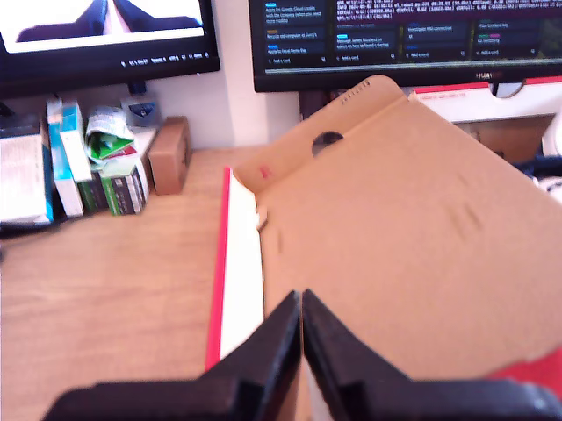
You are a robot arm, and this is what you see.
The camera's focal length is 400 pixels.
- Locate the tilted brown cardboard panel with one point. It may not be in the frame, in which case answer None.
= (422, 228)
- Which lies at a shorter distance from the camera: pixel (314, 206) or pixel (364, 263)?
= pixel (364, 263)
- Say the depth of pixel (113, 267). Measure in centimeters. Just the number.
= 36.7
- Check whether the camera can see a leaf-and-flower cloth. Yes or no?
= No.
